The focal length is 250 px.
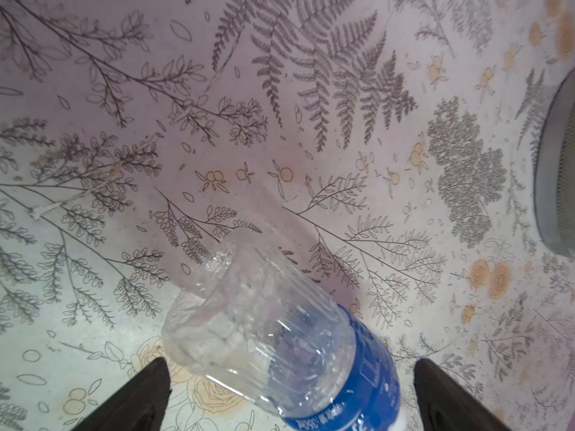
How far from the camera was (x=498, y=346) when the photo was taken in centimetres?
27.0

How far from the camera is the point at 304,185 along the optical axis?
16.1 cm

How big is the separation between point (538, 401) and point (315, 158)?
459mm

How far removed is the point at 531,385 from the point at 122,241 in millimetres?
490

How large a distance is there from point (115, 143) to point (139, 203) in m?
0.028

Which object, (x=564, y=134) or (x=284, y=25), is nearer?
(x=284, y=25)

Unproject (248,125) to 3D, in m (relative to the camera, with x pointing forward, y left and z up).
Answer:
(0.144, 0.022, 0.047)

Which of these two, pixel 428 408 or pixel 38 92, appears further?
pixel 38 92

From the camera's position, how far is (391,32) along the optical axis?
17.3 cm

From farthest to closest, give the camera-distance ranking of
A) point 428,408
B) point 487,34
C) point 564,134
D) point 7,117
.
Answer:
point 564,134 → point 487,34 → point 7,117 → point 428,408

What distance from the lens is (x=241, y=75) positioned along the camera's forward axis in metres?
0.140

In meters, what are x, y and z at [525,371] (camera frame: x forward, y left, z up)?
(0.301, -0.303, -0.186)

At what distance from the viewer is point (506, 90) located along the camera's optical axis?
22.4 cm

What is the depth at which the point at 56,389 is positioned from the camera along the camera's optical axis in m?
0.123

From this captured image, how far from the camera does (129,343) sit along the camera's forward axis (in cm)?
13.3

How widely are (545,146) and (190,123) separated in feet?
1.054

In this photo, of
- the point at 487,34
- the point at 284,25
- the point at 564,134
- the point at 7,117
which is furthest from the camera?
the point at 564,134

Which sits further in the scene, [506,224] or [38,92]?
[506,224]

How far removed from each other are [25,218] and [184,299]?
3.02 inches

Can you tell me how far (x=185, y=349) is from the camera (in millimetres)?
144

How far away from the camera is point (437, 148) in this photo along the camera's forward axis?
0.657 ft

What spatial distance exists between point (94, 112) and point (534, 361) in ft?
1.652

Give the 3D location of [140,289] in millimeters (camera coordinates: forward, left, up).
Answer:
(133, 77, -37)
